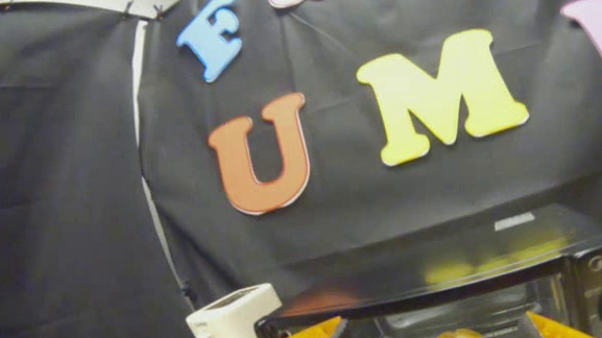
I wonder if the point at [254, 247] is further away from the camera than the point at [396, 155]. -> Yes.
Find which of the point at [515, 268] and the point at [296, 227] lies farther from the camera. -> The point at [296, 227].
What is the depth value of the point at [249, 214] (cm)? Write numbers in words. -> Ninety-two centimetres.
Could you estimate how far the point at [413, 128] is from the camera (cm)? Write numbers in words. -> Seventy-three centimetres.
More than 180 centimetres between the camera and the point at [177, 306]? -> No.
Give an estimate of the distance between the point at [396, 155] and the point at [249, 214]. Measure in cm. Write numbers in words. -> Forty-four centimetres.
